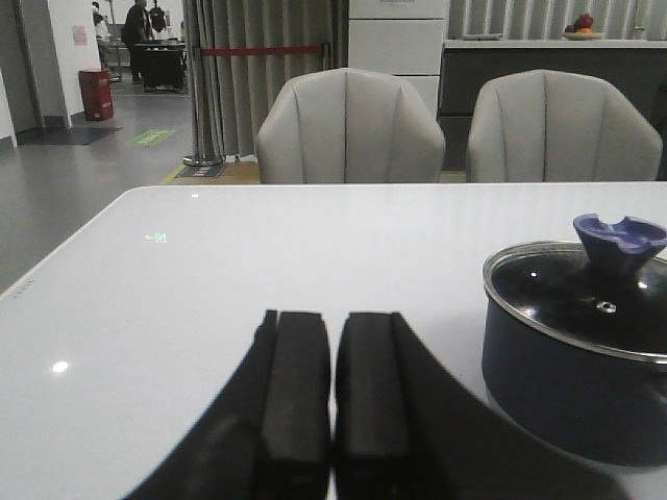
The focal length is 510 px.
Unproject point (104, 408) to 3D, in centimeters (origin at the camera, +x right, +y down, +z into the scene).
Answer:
(-17.3, 13.7, 38.9)

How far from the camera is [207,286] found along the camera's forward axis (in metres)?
0.569

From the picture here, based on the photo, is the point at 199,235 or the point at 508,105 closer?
the point at 199,235

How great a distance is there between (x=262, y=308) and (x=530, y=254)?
264mm

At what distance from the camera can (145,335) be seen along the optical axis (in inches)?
18.89

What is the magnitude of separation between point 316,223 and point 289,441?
26.69 inches

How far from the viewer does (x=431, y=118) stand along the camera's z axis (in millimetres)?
1321

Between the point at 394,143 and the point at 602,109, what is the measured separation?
1.755 ft

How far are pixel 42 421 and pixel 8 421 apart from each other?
2.5 cm

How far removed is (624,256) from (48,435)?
412mm

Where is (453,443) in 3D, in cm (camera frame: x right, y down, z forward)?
(1.6, 2.9, 6.9)

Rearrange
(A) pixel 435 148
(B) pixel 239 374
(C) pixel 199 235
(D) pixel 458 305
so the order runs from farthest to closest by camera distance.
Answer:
(A) pixel 435 148 > (C) pixel 199 235 > (D) pixel 458 305 > (B) pixel 239 374

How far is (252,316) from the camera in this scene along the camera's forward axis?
0.511m

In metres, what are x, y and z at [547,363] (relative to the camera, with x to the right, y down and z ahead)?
(0.136, 0.087, 0.329)

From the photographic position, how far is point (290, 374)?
0.298 feet

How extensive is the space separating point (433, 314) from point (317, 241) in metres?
0.224

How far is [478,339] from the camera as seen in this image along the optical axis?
0.470 m

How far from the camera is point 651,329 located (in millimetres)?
317

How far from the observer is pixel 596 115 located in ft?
4.357

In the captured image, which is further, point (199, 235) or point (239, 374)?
point (199, 235)

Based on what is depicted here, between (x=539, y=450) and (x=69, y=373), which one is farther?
(x=69, y=373)

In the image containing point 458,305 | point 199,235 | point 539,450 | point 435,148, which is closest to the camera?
point 539,450

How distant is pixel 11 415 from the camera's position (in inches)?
15.05
